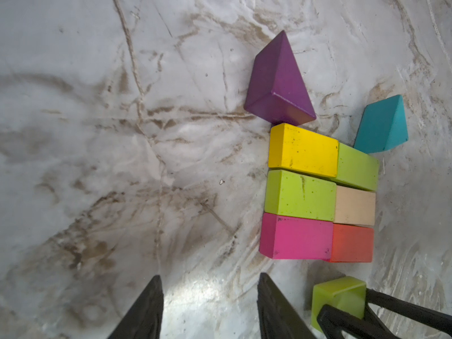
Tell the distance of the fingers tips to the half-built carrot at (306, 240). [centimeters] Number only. 8.6
